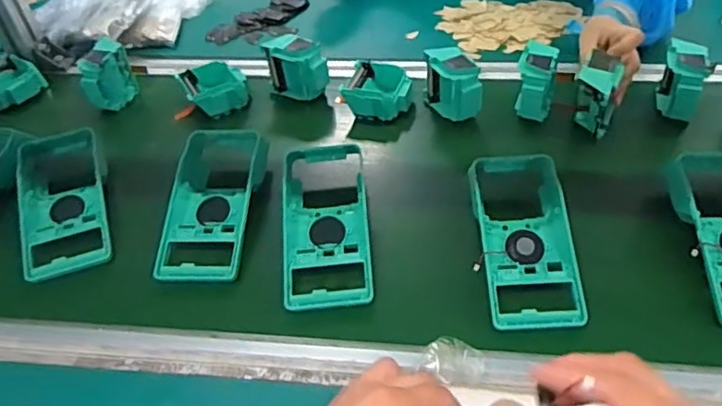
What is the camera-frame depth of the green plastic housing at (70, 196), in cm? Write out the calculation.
Edges: (54, 136), (67, 276)
True span across the line of sight ~ 15.0 cm
Span in pixels = sqrt((67 - 54)**2 + (276 - 136)**2) = 141 px
Focal length ~ 610 px
Depth = focal length * true span / span in pixels = 610 * 15.0 / 141 = 64.9 cm
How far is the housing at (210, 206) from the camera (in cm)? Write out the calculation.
Edges: (233, 129), (195, 283)
True span across the line of sight ~ 16.4 cm
Span in pixels = sqrt((233 - 195)**2 + (283 - 129)**2) = 159 px
Depth = focal length * true span / span in pixels = 610 * 16.4 / 159 = 62.9 cm
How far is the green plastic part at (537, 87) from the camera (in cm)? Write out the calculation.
Edges: (541, 42), (528, 122)
True span across the line of sight ~ 9.5 cm
Span in pixels = sqrt((541 - 528)**2 + (122 - 42)**2) = 81 px
Depth = focal length * true span / span in pixels = 610 * 9.5 / 81 = 71.5 cm
